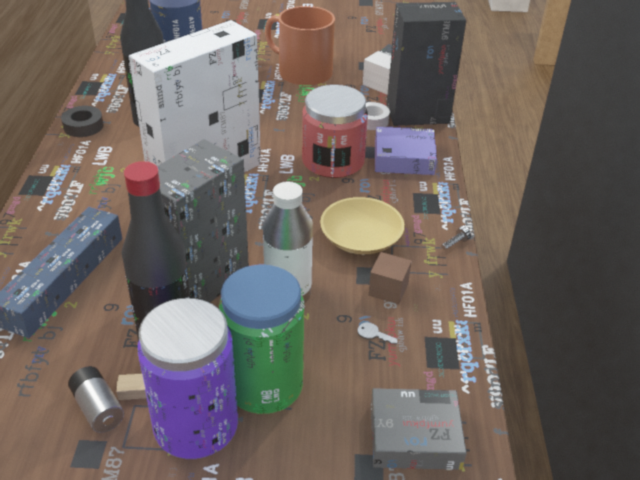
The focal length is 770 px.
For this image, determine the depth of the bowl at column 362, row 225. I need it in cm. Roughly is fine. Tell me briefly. Depth: 99 centimeters.
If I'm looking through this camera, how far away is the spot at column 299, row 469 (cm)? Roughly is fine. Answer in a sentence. I'd estimate 72 centimeters.
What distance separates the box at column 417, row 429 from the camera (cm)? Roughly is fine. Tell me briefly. 72 centimeters, roughly.
